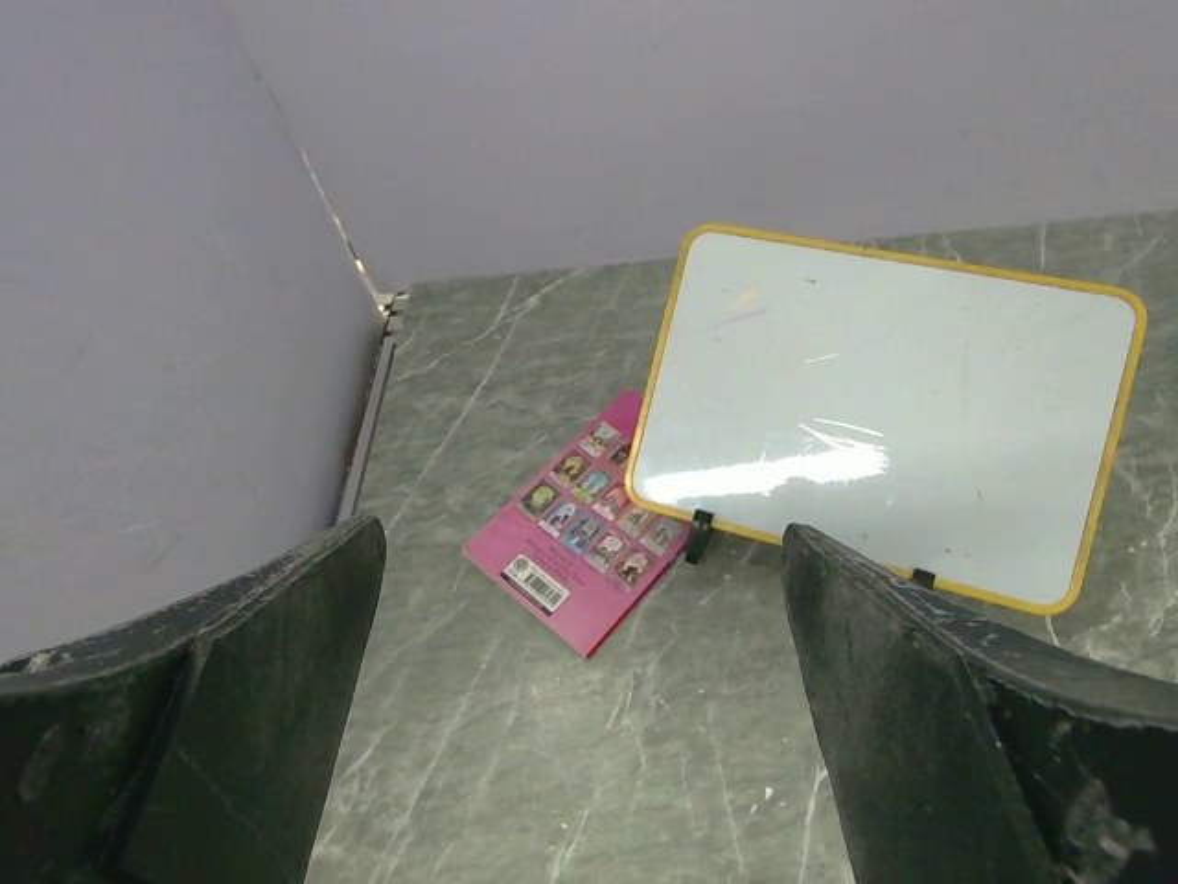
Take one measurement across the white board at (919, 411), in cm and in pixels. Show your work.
Physical span ~ 29.6 cm
Endpoints: (659, 346), (1111, 459)
Span in pixels = sqrt((1111 - 659)**2 + (459 - 346)**2) = 466 px
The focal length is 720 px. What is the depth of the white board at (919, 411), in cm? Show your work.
Depth = focal length * physical span / span in pixels = 720 * 29.6 / 466 = 45.7 cm
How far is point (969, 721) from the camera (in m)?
0.075
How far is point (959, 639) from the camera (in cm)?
8.6
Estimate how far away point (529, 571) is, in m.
0.535
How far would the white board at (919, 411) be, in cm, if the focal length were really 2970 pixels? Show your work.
Depth = focal length * physical span / span in pixels = 2970 * 29.6 / 466 = 188.7 cm
